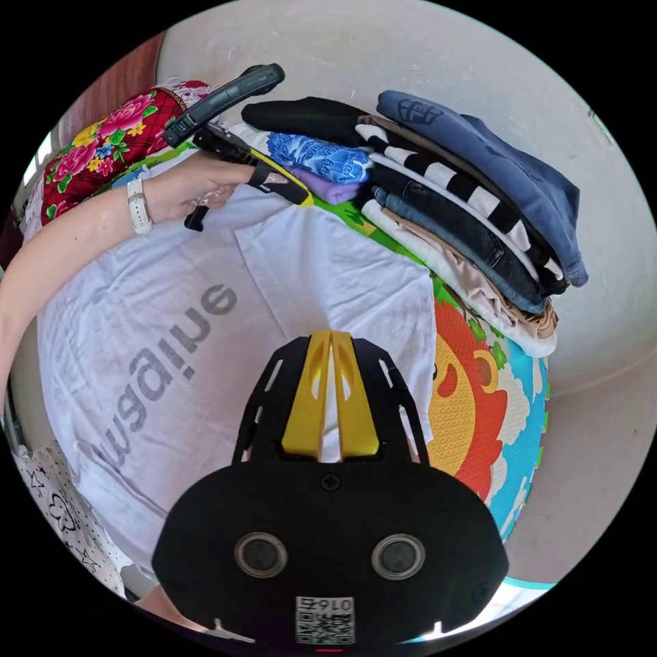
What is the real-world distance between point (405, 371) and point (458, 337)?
0.188m

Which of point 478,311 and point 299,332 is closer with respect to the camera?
point 299,332

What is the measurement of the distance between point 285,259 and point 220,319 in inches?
6.20

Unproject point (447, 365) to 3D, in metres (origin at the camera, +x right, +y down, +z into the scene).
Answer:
(0.232, 0.058, 0.336)

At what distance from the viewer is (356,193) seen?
18.70 inches

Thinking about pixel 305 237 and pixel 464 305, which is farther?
pixel 464 305

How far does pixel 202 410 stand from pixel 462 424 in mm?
438

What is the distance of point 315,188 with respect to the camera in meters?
0.427

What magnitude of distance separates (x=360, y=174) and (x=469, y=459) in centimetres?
67.2

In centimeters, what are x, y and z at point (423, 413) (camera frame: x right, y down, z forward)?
(14.8, 12.3, 26.8)

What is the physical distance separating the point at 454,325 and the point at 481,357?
106 millimetres

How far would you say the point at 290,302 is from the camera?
30.1cm

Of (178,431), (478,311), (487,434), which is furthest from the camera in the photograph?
(478,311)

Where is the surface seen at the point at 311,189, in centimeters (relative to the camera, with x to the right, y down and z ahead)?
(-5.1, -40.0, 43.6)

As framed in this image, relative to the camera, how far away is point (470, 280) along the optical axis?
1.215ft

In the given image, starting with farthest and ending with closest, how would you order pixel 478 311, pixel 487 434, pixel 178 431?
1. pixel 478 311
2. pixel 487 434
3. pixel 178 431

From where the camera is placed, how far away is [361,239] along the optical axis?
391mm

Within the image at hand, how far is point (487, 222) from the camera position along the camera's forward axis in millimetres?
266

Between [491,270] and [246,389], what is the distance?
1.780 ft

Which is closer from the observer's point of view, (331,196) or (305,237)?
(305,237)

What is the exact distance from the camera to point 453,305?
41.8 cm

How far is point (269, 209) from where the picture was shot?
37.1 centimetres

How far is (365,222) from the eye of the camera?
1.504 feet
